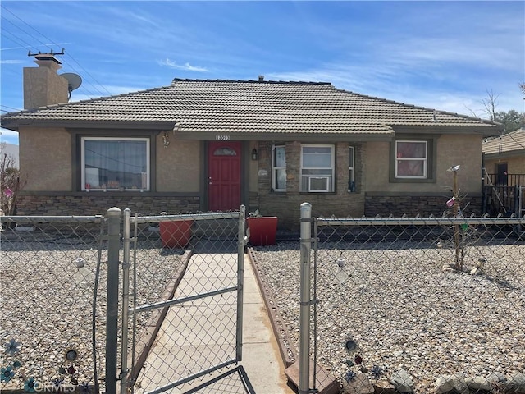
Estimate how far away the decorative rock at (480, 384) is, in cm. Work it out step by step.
Edges: (465, 381), (491, 384)
Physical size ≈ 21.6 cm
Apparent size = √((491 − 465)² + (384 − 381)²) = 26 px
Focal length ≈ 400 px
Depth = focal length × physical size ÷ apparent size = 400 × 21.6 ÷ 26 = 332.3 cm
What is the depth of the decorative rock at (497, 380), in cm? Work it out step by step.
Edges: (486, 379), (507, 379)
Physical size ≈ 17.5 cm
Apparent size = 507 − 486 = 21 px
Depth = focal length × physical size ÷ apparent size = 400 × 17.5 ÷ 21 = 333.3 cm
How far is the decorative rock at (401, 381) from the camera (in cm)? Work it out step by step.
Edges: (389, 381), (413, 381)
Physical size ≈ 19.6 cm
Apparent size = 413 − 389 = 24 px
Depth = focal length × physical size ÷ apparent size = 400 × 19.6 ÷ 24 = 326.7 cm
